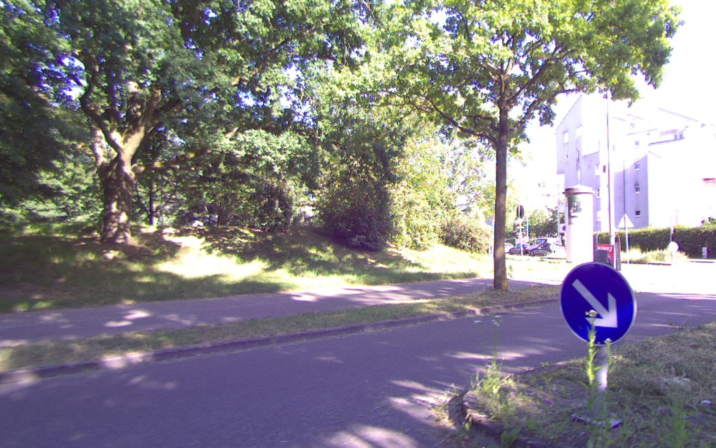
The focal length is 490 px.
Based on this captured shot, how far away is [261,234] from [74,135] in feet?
41.0

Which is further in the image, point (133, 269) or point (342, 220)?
point (342, 220)

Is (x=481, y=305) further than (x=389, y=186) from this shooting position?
No

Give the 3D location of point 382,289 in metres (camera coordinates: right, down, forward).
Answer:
(0.78, 1.91, 15.06)

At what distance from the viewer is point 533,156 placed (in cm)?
3997

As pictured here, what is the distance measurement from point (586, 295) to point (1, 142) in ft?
36.6

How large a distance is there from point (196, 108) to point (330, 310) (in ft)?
18.8

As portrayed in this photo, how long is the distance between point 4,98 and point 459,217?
2473 cm

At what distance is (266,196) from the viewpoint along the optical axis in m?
24.4

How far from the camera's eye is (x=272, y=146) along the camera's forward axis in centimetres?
1546

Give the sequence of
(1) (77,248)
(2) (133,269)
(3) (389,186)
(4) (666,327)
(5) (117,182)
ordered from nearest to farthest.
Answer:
(4) (666,327) → (2) (133,269) → (1) (77,248) → (5) (117,182) → (3) (389,186)

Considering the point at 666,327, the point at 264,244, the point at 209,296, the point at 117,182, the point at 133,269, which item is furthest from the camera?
the point at 264,244

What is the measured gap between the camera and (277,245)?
865 inches

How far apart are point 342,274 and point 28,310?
8.94 metres

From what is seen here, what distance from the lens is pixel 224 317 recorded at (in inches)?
420

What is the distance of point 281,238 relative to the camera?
909 inches

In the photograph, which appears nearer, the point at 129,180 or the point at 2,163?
the point at 2,163

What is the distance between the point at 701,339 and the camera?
6100mm

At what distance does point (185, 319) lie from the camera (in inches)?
412

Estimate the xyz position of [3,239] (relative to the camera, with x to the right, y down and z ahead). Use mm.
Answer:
(-13900, 593, 20831)

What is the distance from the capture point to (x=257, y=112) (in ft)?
62.3

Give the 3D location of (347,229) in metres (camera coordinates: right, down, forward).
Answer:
(-0.49, 0.24, 25.51)

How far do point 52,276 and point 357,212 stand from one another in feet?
42.6
